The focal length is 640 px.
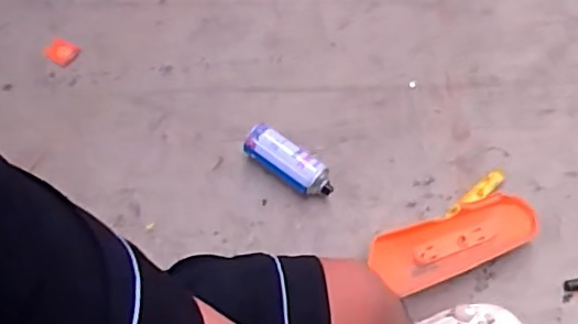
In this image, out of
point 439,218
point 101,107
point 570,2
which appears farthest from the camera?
point 570,2

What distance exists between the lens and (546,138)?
4.159 feet

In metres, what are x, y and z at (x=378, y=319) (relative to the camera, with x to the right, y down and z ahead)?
(0.083, 0.147, 0.599)

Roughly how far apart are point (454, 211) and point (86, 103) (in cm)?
75.8

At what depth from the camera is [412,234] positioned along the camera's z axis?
44.63 inches

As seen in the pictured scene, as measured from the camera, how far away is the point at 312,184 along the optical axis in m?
1.181

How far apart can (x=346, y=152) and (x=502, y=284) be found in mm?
380

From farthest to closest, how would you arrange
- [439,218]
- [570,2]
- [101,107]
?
[570,2] > [101,107] > [439,218]

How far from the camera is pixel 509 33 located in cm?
140.3

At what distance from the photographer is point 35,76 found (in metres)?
1.317

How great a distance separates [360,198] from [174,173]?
364mm

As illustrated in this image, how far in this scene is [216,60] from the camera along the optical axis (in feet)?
4.468

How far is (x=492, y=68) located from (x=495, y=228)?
38.5 cm

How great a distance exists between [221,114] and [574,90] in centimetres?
72.9

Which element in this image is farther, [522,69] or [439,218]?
[522,69]

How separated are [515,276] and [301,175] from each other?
0.430 metres

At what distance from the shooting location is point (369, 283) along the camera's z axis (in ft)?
1.953

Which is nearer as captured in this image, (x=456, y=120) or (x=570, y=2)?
(x=456, y=120)

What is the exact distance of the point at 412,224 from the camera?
1147mm

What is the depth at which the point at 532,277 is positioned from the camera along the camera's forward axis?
3.789 ft

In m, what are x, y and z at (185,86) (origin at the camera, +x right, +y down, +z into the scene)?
(-0.215, -0.157, 1.332)

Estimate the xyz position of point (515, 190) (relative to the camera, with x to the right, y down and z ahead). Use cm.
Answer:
(43.6, 5.4, 123.2)
